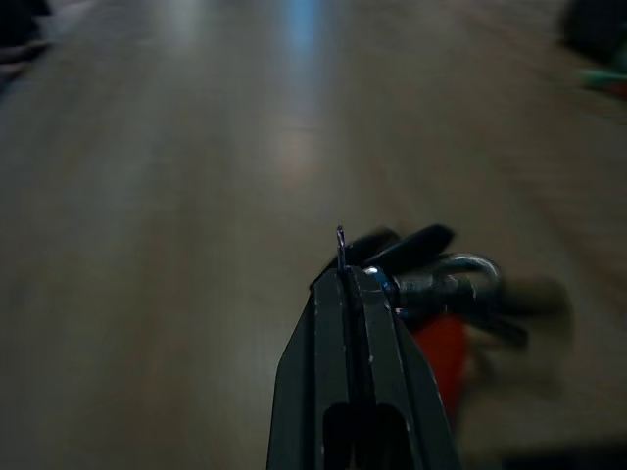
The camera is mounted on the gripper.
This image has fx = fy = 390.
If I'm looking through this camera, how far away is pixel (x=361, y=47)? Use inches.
Measured from the camera, pixel (x=361, y=47) is 14.5 in away.

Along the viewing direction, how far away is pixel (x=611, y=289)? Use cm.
Measured from the camera, pixel (x=611, y=289) is 17.0 cm away.

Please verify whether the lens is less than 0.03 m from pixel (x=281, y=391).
No.

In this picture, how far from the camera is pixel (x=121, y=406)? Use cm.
Pixel (x=121, y=406) lies at roughly 13.6 cm from the camera.

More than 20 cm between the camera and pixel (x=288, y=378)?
No.

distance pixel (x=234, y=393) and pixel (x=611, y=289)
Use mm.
The estimated distance from pixel (x=611, y=289) to pixel (x=234, y=393) is 162 mm.

